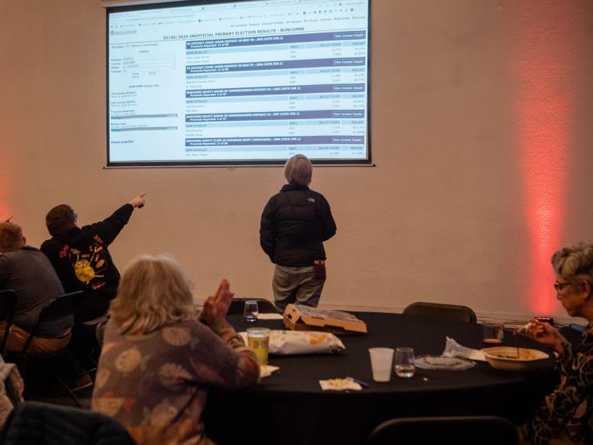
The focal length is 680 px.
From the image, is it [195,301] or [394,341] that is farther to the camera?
[195,301]

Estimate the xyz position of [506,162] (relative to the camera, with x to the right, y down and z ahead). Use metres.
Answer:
(1.60, -0.46, 5.20)

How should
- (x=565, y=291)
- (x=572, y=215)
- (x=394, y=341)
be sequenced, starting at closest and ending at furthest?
(x=565, y=291), (x=394, y=341), (x=572, y=215)

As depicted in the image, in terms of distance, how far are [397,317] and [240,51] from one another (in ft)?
10.6

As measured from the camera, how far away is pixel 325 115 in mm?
5527

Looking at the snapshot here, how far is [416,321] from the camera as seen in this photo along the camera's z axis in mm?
3203

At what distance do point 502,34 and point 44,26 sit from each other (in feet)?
13.3

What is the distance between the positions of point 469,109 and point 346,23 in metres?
1.20

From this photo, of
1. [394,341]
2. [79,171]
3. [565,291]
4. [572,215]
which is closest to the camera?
[565,291]

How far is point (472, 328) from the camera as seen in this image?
10.0ft

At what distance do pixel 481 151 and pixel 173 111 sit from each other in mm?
2599

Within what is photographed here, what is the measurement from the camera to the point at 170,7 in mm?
5911

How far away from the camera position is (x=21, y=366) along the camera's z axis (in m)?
3.82

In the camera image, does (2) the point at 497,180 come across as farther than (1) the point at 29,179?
No

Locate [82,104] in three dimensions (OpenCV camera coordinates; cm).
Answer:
(-196, -108, 616)

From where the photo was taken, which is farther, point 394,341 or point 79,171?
point 79,171

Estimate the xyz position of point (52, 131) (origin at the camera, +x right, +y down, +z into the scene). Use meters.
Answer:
(-2.26, -0.84, 6.25)

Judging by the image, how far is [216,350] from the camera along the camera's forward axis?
1.94 meters

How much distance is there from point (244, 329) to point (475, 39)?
338cm

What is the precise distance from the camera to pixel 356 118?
5.48 meters

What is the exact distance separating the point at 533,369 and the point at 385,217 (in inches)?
129

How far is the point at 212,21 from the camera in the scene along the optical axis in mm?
5799

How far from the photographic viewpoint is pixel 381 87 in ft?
17.7
